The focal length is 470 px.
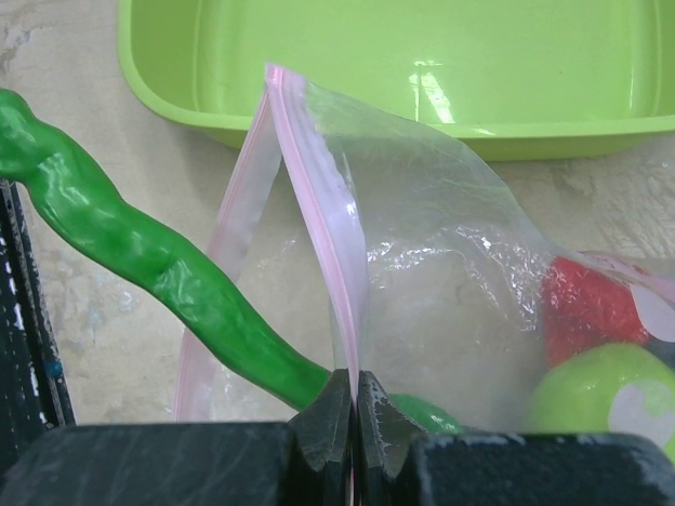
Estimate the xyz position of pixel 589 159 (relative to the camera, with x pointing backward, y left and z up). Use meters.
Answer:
(-0.308, -0.170, 0.063)

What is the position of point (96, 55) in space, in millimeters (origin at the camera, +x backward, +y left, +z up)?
(-372, 185, 152)

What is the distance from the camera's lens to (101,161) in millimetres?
348

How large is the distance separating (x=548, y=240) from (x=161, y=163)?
0.271 meters

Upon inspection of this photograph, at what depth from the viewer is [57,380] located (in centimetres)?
30.8

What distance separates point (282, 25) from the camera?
1.171ft

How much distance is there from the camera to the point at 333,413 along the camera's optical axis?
99mm

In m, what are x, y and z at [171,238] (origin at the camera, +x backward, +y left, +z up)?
(-0.156, 0.054, 0.005)

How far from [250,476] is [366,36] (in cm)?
36.2

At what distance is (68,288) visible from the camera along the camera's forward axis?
1.067ft

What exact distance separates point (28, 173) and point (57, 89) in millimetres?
276

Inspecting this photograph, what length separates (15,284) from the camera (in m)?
0.327

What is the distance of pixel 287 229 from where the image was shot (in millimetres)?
318

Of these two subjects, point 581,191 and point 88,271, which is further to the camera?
point 88,271

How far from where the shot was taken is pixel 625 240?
29.1 centimetres

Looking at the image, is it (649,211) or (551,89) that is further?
(551,89)

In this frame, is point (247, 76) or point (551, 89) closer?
point (551, 89)

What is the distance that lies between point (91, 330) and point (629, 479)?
13.39 inches

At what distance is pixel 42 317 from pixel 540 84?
1.230ft

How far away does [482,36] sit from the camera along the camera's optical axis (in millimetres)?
337

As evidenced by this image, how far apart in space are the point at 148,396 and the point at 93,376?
0.040m
